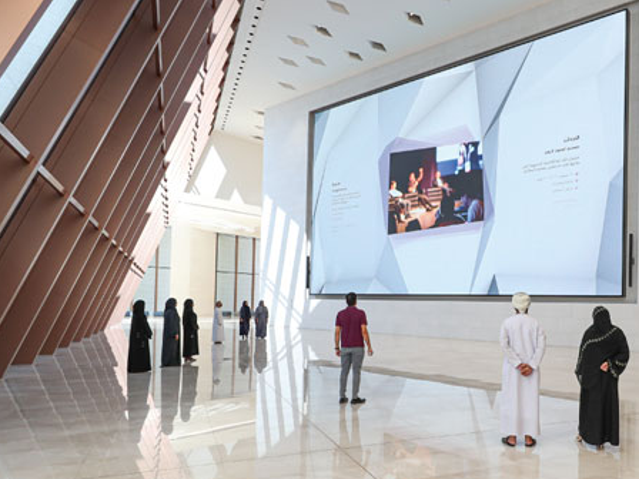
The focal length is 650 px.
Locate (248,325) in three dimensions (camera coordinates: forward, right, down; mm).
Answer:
(23500, -2545, 3107)

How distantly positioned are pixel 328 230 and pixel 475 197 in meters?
7.71

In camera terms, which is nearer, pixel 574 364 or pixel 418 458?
pixel 418 458

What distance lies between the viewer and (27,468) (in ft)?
15.6

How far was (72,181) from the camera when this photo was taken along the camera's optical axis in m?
8.00

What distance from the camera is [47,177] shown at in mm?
7245

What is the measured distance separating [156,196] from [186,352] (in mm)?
9200

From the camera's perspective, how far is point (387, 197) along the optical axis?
2415cm

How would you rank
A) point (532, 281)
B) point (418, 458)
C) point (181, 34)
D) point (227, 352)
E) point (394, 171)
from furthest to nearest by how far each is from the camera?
1. point (394, 171)
2. point (532, 281)
3. point (227, 352)
4. point (181, 34)
5. point (418, 458)

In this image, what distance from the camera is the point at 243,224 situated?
1586 inches

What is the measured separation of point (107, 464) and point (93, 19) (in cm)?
458

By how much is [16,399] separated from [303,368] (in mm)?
5356

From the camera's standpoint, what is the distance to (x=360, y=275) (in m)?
25.1

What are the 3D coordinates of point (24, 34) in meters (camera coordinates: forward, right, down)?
(4.36, -1.99, -1.38)

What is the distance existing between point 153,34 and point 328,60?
656 inches

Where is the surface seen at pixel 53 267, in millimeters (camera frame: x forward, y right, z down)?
(10016, -4092, 426)

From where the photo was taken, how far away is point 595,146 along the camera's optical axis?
57.6 feet

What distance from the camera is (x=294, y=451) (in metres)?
5.34

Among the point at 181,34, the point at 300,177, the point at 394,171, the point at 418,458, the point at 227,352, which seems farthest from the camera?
the point at 300,177

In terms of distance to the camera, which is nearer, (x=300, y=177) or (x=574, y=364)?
(x=574, y=364)

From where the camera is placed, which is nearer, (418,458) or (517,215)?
(418,458)

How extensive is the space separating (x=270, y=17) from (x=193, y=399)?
55.8ft

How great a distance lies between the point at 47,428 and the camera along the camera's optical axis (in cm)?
617
